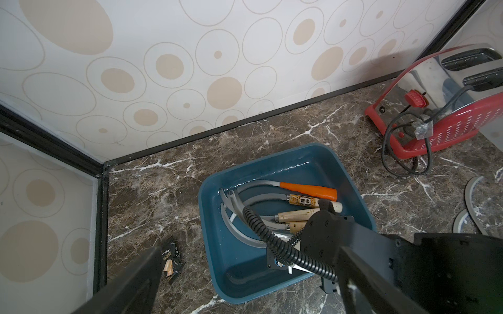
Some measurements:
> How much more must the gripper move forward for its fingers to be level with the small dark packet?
Along the tool axis, the small dark packet sits beyond the tool tip by 7.5in.
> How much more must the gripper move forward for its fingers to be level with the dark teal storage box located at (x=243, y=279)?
Along the tool axis, the dark teal storage box sits beyond the tool tip by 6.5in.
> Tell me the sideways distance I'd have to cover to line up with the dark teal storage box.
I need to move sideways to line up with the dark teal storage box, and the move is 0.5in to the left.
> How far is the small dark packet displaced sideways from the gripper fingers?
Seen from the wrist camera, the small dark packet is offset from the fingertips by 6.8in to the left.
